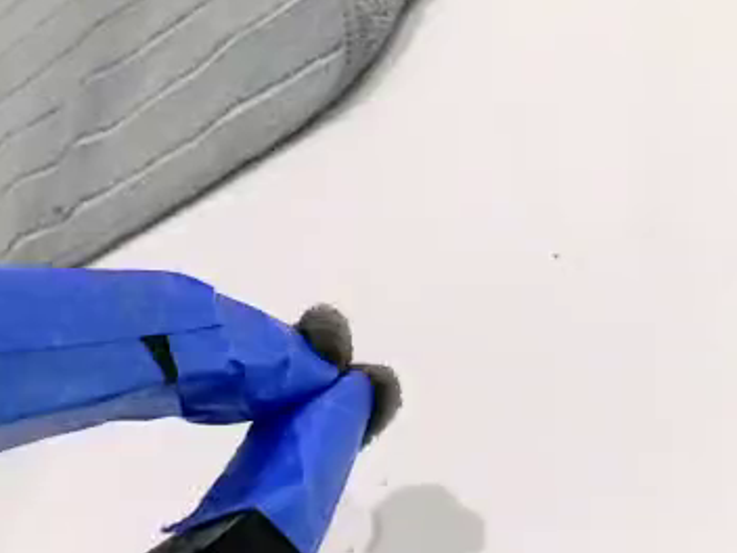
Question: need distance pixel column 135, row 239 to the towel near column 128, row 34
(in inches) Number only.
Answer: 3.4

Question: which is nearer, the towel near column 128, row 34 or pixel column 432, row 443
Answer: pixel column 432, row 443

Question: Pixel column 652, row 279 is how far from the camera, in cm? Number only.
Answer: 15.7

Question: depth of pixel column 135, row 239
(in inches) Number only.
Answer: 10.2

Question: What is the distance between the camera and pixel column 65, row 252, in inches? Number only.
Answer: 10.7

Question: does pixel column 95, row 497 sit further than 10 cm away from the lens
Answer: yes

